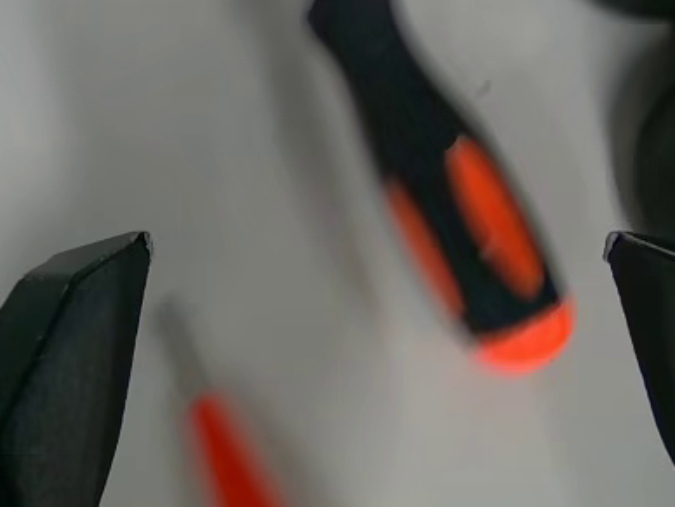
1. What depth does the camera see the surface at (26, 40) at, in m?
Approx. 0.139 metres.
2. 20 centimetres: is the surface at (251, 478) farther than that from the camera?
No.
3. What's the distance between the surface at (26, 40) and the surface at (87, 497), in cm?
Approx. 10.0 centimetres.
